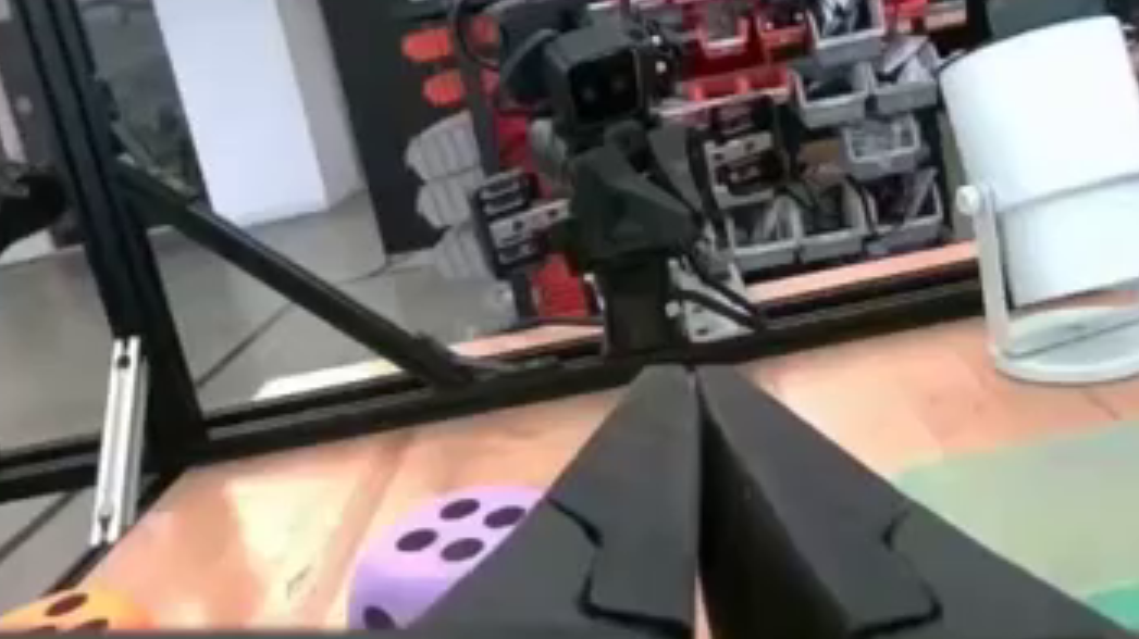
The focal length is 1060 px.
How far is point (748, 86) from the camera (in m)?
2.357
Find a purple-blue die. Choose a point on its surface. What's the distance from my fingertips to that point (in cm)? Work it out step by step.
Where the fingertips would meet: at (686, 408), depth ≈ 10.9 cm
Purple-blue die: at (452, 533), depth ≈ 41.8 cm
Ahead = object depth − fingertip depth = 41.8 − 10.9 = 30.9 cm
Right of the fingertips ≈ -6.3 cm
Down from the fingertips ≈ 10.2 cm
Distance = √(ahead² + right² + down²) = √(30.9² + (-6.3)² + 10.2²) = 33.1 cm
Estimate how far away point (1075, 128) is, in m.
0.576
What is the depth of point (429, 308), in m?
3.515
